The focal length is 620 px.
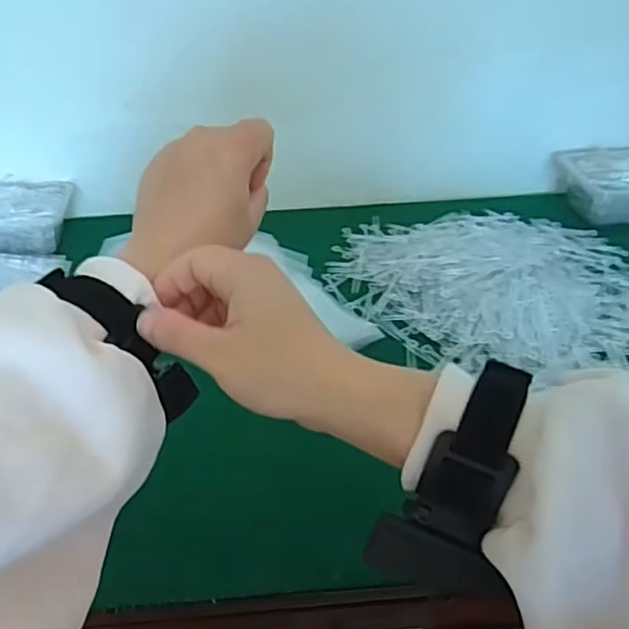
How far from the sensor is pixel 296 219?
35.83 inches

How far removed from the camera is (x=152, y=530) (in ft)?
1.626

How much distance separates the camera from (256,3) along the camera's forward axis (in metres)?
1.006

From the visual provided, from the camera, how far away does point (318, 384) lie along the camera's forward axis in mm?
282

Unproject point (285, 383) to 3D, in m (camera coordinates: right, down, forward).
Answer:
(-0.014, 0.033, 0.282)

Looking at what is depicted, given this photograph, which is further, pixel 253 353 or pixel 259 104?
pixel 259 104

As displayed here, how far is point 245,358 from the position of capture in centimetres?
28.7

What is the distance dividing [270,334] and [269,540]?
0.938 ft

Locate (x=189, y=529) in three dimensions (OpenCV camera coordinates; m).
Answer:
(-0.108, 0.184, 0.503)

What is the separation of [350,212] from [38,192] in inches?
16.29

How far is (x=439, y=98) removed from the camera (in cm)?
101.1

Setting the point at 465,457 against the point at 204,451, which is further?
the point at 204,451

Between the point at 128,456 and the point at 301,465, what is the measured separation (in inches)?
10.16

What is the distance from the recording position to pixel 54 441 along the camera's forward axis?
0.249 metres

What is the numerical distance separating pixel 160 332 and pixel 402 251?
0.518 m

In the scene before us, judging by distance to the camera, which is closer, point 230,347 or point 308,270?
point 230,347

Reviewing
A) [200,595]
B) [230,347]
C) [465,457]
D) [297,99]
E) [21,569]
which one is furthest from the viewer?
[297,99]

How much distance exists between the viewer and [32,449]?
0.239 m

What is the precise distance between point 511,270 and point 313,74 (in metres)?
0.467

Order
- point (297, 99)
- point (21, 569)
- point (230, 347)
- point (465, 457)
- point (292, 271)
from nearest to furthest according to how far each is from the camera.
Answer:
point (21, 569), point (465, 457), point (230, 347), point (292, 271), point (297, 99)

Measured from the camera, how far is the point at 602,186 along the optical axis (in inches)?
33.12

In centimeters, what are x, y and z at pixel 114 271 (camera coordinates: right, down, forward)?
(-10.5, -2.0, 32.5)

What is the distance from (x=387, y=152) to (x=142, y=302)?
78.4 cm
